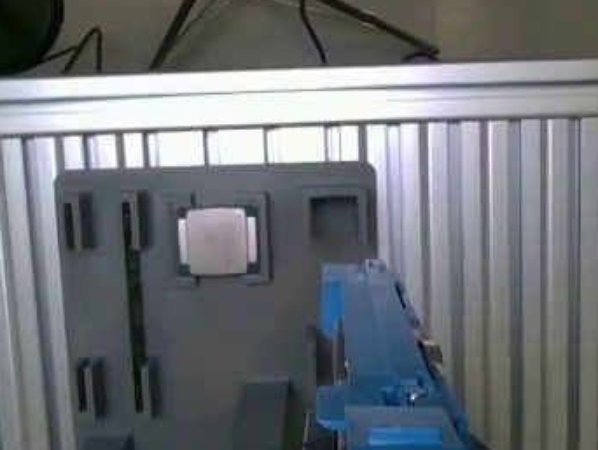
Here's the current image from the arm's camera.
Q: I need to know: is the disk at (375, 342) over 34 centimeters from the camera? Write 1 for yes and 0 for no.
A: 0
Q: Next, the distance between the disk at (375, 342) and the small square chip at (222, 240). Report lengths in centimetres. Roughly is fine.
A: 28 centimeters
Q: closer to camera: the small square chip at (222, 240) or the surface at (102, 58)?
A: the small square chip at (222, 240)
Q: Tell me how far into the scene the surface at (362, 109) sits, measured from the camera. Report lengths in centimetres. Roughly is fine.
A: 45 centimeters
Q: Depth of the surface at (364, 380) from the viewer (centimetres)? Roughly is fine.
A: 15 centimeters
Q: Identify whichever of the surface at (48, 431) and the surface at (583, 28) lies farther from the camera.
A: the surface at (583, 28)
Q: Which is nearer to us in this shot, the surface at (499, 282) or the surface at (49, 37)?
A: the surface at (499, 282)
